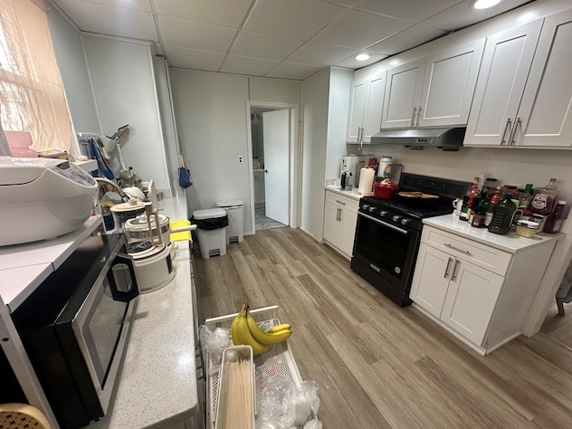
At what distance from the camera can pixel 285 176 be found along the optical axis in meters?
3.93

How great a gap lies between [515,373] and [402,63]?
8.80ft

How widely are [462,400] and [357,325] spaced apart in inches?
29.5

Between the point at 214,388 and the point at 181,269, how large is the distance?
0.60 meters

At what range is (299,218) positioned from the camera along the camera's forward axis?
13.2 feet

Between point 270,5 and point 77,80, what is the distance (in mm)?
1613

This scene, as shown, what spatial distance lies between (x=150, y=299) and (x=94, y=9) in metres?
2.04

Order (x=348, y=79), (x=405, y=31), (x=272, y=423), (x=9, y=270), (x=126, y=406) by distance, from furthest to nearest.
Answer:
1. (x=348, y=79)
2. (x=405, y=31)
3. (x=272, y=423)
4. (x=126, y=406)
5. (x=9, y=270)

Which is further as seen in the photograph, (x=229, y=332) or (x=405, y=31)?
(x=405, y=31)

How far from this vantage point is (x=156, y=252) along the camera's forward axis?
1055 millimetres

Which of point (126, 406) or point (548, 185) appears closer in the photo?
point (126, 406)

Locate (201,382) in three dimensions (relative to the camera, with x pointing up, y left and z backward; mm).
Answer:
(-854, 431, -1159)

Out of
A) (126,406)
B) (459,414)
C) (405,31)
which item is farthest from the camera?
(405,31)

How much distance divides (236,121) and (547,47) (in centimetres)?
298

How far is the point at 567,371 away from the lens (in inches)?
61.1

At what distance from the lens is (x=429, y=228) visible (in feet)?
6.06

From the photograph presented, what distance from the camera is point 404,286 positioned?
2.08 meters

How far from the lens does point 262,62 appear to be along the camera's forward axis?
8.67 feet

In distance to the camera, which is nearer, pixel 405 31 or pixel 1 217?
pixel 1 217

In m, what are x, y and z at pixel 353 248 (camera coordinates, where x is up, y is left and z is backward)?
(-0.39, -0.79, -2.67)

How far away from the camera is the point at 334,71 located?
110 inches

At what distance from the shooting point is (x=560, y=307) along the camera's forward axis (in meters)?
1.99

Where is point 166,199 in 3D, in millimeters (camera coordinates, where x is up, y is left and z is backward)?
(169, 1336, -2562)
